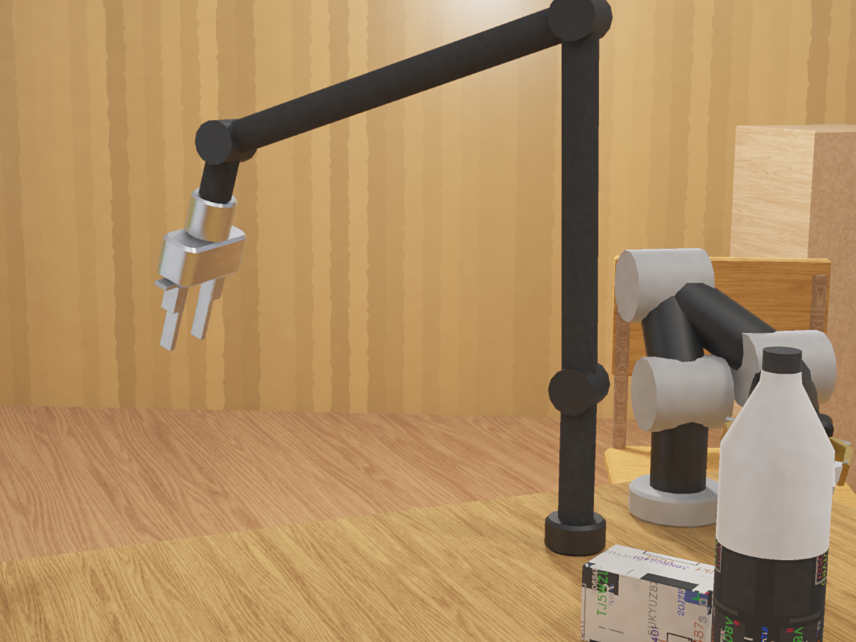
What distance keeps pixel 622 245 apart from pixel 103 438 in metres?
1.870

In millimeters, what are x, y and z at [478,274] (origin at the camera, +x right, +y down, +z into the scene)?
(175, -160, 4737)

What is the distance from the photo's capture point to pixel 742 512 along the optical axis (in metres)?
1.057

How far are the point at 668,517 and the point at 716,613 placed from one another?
49.1 cm

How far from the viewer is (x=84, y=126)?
15.501 feet

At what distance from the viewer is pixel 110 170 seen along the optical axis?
4747mm

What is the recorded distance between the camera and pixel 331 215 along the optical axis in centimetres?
473.0

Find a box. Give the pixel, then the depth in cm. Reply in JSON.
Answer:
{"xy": [645, 598], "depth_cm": 122.9}

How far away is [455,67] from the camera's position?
146.2 centimetres

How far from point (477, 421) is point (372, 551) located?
3260mm

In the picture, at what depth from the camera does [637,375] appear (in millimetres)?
1622

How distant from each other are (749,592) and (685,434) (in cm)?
53.4

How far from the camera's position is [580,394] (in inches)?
57.42

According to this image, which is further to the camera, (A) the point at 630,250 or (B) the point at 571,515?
(A) the point at 630,250

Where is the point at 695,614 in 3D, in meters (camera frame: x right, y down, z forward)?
(0.236, 0.260, 1.203)

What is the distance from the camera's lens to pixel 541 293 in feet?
15.535

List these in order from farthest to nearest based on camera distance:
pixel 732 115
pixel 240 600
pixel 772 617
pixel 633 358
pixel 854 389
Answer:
pixel 732 115, pixel 854 389, pixel 633 358, pixel 240 600, pixel 772 617

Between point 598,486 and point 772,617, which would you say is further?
point 598,486
